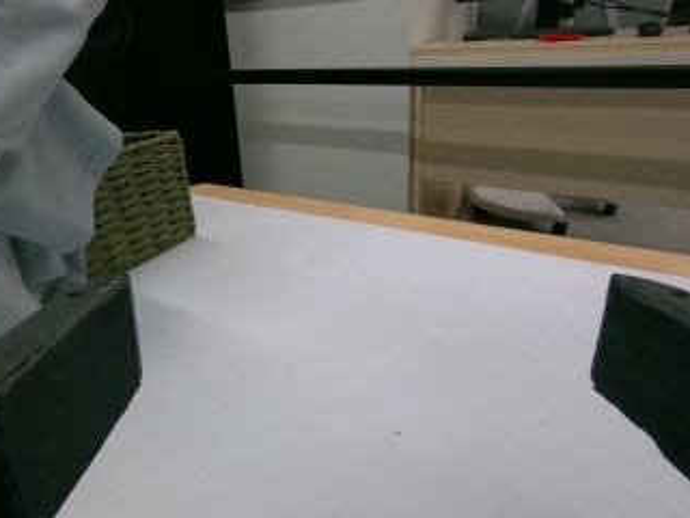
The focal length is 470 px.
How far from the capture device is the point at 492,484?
0.778 ft

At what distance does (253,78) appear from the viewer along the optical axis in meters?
1.424

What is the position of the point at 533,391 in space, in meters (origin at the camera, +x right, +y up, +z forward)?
(0.116, -0.082, 0.295)

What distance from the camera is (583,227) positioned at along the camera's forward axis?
6.116 ft

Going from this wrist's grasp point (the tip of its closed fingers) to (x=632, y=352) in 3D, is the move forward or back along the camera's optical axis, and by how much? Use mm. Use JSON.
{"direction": "back", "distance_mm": 25}

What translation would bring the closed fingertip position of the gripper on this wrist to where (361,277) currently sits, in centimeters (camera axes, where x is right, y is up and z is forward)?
(1.1, -0.8, 32.0)

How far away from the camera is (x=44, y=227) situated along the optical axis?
31.6cm

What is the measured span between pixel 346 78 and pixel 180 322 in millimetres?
1056

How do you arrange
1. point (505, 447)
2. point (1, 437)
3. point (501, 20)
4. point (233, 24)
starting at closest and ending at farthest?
point (1, 437) → point (505, 447) → point (233, 24) → point (501, 20)

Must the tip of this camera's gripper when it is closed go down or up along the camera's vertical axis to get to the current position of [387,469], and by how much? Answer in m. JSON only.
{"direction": "down", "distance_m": 0.102}

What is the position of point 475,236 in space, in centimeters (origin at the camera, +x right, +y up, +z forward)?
(14.8, 2.6, 54.1)

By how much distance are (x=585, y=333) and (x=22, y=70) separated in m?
0.411

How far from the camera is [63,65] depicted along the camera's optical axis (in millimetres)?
284

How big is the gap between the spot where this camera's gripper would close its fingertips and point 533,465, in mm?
191

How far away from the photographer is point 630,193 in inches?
54.60

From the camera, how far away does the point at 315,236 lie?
1.705 ft

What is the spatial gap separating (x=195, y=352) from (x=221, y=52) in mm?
1464

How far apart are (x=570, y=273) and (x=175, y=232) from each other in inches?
15.66

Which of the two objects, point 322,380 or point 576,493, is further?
point 322,380

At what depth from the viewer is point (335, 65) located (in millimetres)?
1619

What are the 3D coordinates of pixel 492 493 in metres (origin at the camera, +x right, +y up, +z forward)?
(0.072, -0.115, 0.232)

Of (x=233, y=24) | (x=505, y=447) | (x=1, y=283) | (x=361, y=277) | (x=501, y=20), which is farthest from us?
(x=501, y=20)

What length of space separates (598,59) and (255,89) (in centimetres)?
114.4

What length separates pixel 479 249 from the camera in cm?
47.4

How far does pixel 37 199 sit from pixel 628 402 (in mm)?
346

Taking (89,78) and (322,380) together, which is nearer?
(322,380)

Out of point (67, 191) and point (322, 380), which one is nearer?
point (322, 380)
